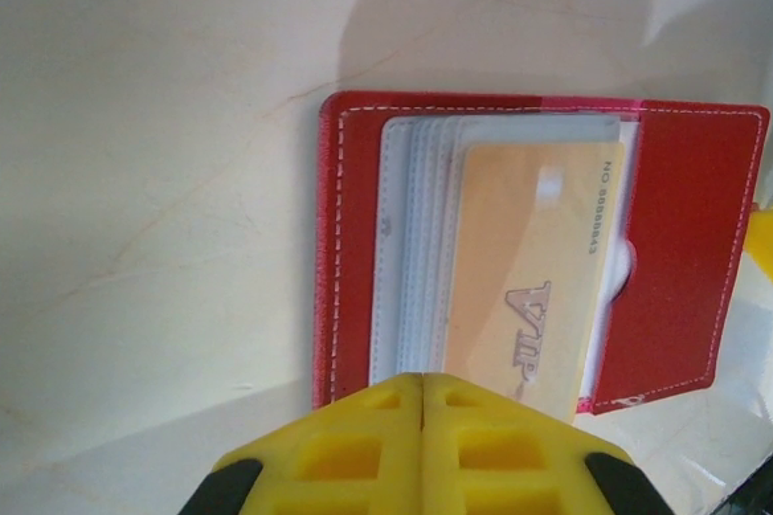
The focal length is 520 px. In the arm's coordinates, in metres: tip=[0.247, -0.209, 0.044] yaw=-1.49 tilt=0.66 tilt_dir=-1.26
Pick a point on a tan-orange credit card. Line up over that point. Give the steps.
Tan-orange credit card: pixel (527, 268)
Spot straight below the gripper: (370, 356)
Error right in the picture ≈ 0.037 m
Error up in the picture ≈ 0.012 m
Picture right, in the arm's axes = (cos(yaw), sin(yaw)) = (cos(-1.49), sin(-1.49)) = (0.081, -0.997)
Picture up, in the arm's axes = (-sin(yaw), cos(yaw)) = (0.997, 0.081)
Move = error right · picture right + error up · picture up = 0.037 · (0.081, -0.997) + 0.012 · (0.997, 0.081) = (0.015, -0.036) m
New position = tip + move = (0.247, -0.209) + (0.015, -0.036) = (0.262, -0.245) m
Length of the move = √(0.015² + (-0.036)²) = 0.039 m
Lined up before the move (within 0.02 m)? 0.039 ≥ 0.02, so no
